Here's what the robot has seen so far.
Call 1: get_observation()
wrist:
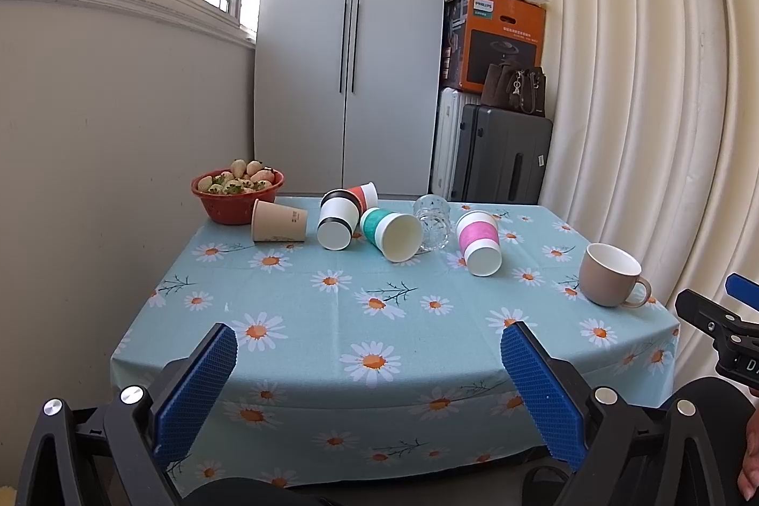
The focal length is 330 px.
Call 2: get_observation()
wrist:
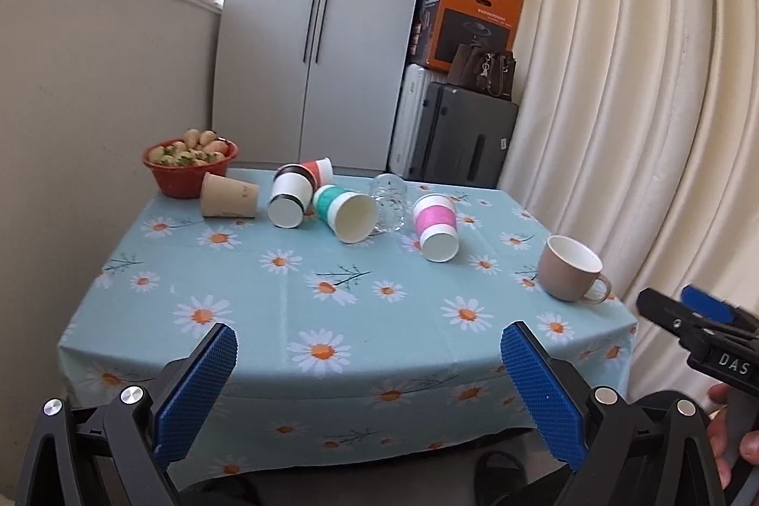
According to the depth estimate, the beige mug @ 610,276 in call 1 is 37.2 centimetres from the camera.
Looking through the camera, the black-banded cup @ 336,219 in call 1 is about 50.3 centimetres away.
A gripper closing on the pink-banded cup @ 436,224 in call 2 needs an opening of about 6.0 centimetres.
